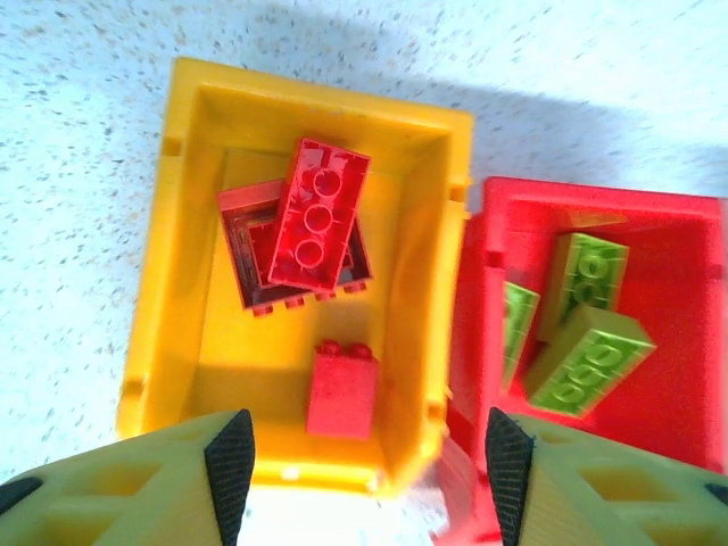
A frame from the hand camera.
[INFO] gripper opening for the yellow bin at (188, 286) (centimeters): 11.8
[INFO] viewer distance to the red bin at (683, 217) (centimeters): 20.1
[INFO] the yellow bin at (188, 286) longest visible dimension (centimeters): 17.5
